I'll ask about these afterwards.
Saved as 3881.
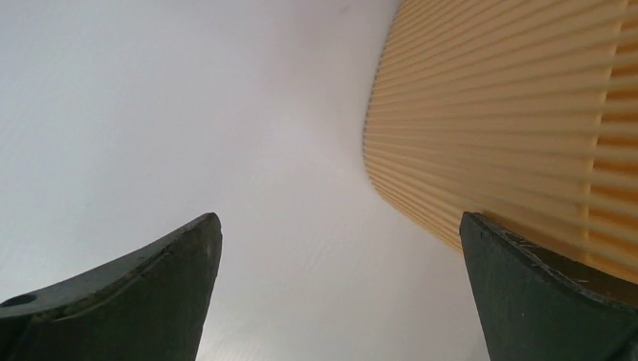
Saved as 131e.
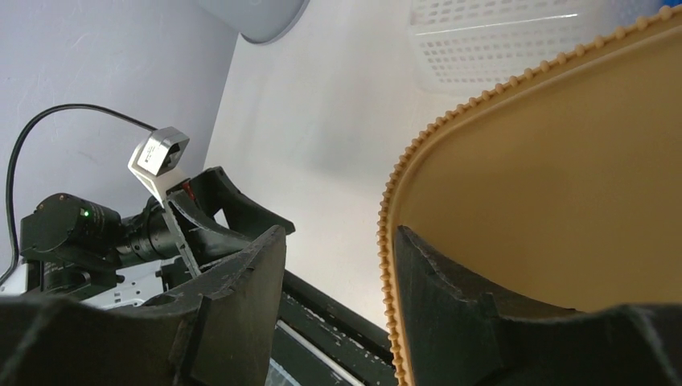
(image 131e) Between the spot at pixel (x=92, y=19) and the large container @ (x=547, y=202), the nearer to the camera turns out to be the large container @ (x=547, y=202).
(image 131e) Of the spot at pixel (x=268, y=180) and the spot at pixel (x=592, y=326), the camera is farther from the spot at pixel (x=268, y=180).
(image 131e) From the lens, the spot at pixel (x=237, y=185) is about 74.2 cm away.
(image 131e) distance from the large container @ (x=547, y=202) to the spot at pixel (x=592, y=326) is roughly 12.8 cm
